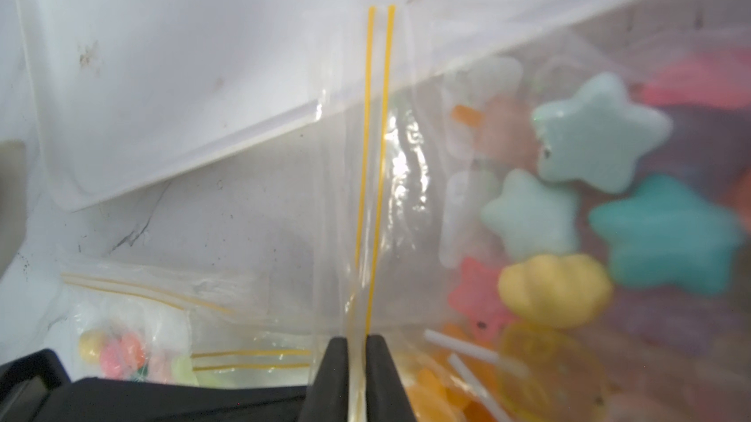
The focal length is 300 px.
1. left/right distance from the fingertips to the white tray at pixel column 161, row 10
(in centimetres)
My estimate is 10.2 centimetres to the left.
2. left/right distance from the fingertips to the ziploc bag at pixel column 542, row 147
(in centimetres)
My estimate is 5.3 centimetres to the right.
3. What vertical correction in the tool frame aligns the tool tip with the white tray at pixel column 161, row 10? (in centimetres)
It's 9.4 centimetres up.
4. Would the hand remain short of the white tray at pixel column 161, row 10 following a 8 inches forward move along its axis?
No
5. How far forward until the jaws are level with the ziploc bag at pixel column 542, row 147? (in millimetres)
Looks like 18 millimetres.
